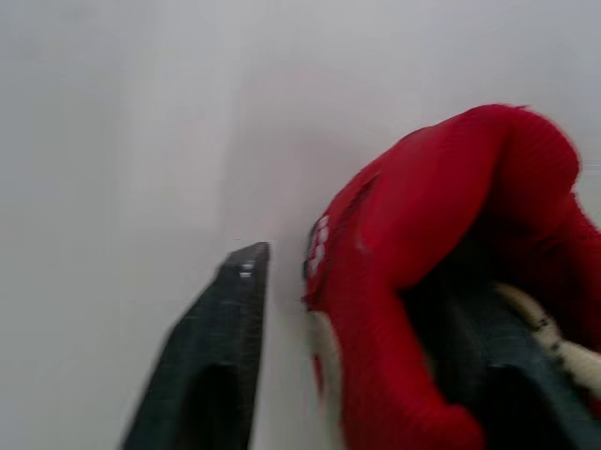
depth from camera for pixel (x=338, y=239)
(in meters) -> 0.075 m, roughly.
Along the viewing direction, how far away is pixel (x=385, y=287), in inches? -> Somewhere near 2.4 in.
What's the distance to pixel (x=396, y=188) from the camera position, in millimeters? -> The camera is 63 mm from pixel (x=396, y=188).
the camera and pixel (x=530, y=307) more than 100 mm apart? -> No
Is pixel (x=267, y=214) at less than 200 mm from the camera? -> Yes
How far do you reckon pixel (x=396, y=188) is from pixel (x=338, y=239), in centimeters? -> Roughly 1.7 cm in a straight line.
